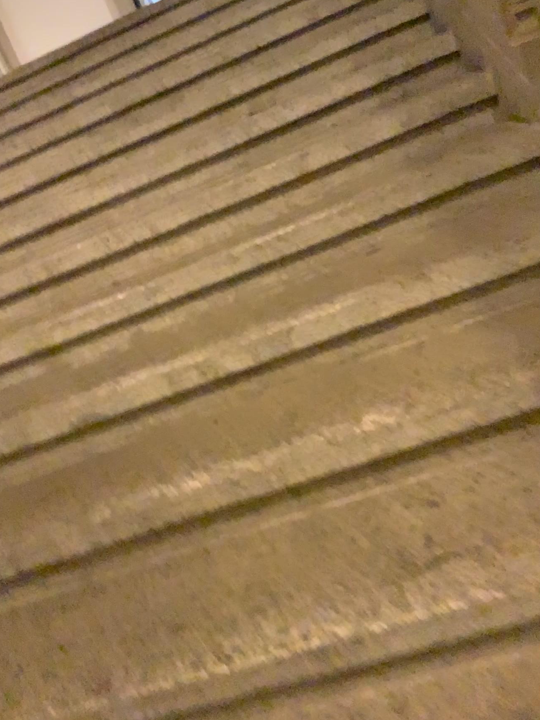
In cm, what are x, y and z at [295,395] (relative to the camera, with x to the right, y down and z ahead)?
(6, 8, 153)

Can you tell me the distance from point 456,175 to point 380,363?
64 cm

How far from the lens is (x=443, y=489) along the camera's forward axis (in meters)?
1.27

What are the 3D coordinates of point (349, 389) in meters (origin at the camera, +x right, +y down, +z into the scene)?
(0.17, 0.06, 1.46)

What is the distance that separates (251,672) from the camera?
3.67 feet

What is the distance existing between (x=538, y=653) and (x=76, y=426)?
1187 millimetres

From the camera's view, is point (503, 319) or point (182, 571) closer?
point (182, 571)

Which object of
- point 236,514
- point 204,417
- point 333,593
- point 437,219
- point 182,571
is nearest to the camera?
point 333,593

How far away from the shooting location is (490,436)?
4.46 ft

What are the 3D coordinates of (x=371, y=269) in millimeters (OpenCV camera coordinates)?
(260, -232, 1717)

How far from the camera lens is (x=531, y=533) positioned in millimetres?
1084

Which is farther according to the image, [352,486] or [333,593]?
[352,486]

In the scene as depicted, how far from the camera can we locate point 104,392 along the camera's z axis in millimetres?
1758

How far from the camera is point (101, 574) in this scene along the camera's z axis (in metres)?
1.47

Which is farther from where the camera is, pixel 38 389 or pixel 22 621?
pixel 38 389

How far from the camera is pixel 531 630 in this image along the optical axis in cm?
109

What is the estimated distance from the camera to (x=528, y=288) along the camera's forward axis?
152cm

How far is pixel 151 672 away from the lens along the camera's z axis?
115 centimetres

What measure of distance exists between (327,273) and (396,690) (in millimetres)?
1025

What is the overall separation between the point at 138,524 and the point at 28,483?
15.5 inches

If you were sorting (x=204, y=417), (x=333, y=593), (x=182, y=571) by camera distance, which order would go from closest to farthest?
1. (x=333, y=593)
2. (x=182, y=571)
3. (x=204, y=417)

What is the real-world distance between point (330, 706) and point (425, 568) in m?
0.27

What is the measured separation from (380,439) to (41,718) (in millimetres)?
790
